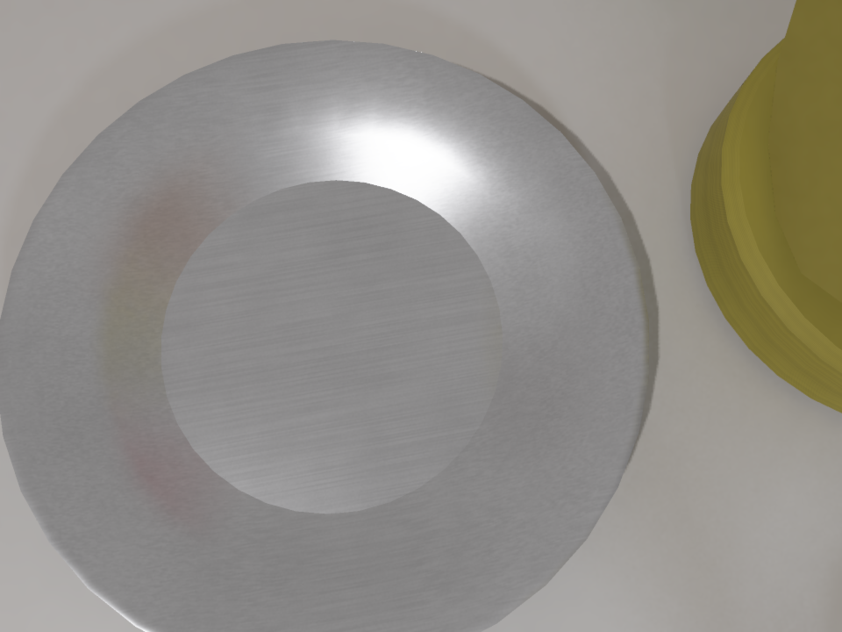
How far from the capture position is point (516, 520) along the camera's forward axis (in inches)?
8.50

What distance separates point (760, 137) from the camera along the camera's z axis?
22.8 cm

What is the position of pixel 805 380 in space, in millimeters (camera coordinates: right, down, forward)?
(122, 20, 230)

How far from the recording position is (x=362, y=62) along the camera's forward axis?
0.249 meters

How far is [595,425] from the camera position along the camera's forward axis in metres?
0.220

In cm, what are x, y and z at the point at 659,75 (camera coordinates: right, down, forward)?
(9.0, -9.0, 27.3)

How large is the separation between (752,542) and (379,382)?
0.423 ft

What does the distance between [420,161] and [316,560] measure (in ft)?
0.447

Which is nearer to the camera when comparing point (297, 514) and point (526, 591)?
point (526, 591)

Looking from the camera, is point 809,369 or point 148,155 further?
point 148,155

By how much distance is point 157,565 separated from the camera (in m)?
0.211

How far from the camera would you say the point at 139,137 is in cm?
24.3

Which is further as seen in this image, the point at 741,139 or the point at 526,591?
the point at 741,139

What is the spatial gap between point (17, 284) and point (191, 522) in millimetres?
92

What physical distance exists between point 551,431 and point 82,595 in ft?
0.506

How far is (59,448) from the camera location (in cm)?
21.8

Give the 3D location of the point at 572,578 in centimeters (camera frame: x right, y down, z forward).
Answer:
(4.7, 8.2, 22.7)

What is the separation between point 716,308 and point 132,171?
203mm

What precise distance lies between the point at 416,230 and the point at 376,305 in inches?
1.19

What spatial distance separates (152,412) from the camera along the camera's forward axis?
233mm

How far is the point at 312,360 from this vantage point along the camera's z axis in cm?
24.0
